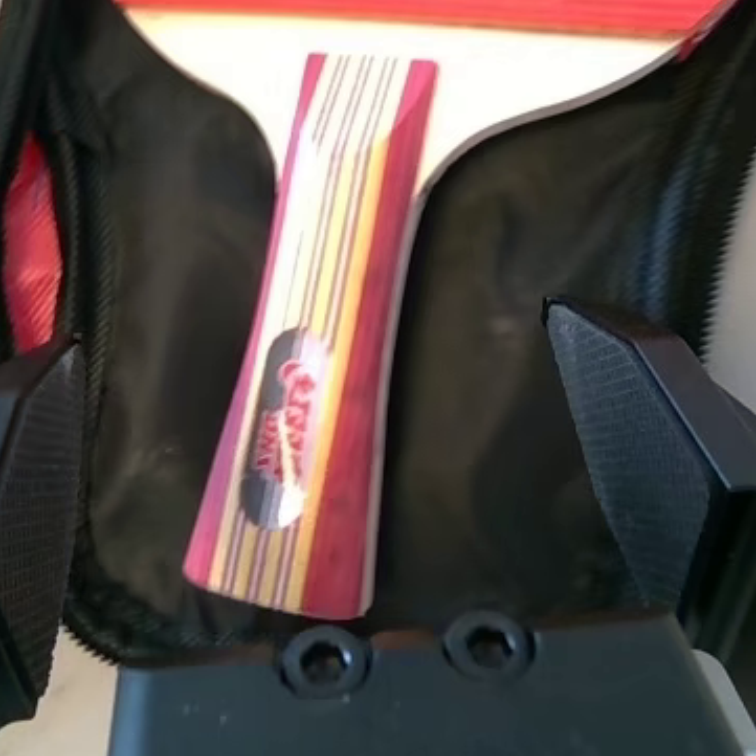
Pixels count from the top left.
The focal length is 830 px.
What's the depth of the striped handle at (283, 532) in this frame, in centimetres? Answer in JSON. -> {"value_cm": 15.1}
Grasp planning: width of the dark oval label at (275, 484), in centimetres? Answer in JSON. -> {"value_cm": 1.1}
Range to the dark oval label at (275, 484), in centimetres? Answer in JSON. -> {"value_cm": 15.2}
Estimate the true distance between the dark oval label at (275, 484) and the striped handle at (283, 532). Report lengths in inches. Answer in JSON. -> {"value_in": 0.3}
